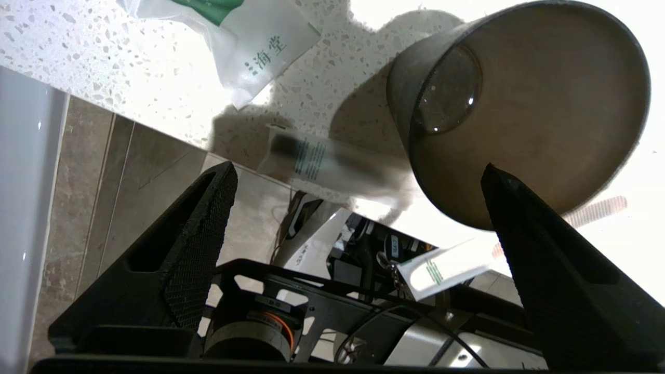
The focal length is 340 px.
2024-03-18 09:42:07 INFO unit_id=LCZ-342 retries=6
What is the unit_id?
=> LCZ-342
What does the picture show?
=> A black gripper is over a speckled white countertop with a grey cup and some small plastic packets, with robot parts and a tiled floor visible below.
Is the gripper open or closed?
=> The gripper is open, with its two jaws spread apart.
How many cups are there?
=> One cup
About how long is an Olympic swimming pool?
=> 50 metres
Which is closest to the camera between the point at (91, 214) and the point at (104, 62)? Answer in a sentence.
=> Between the point at (104, 62) and the point at (91, 214), the nearer to the camera turns out to be the point at (104, 62).
